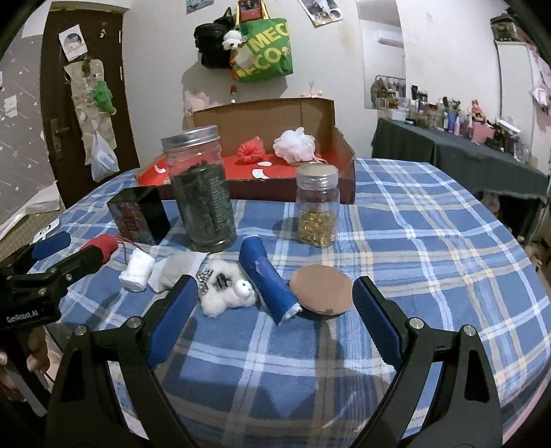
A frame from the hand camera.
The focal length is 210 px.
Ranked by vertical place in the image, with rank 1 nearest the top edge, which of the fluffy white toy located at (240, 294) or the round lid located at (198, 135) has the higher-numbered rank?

the fluffy white toy

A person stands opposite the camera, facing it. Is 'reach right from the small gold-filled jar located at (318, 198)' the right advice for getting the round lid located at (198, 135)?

yes

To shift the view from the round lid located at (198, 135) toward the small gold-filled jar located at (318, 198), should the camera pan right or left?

right

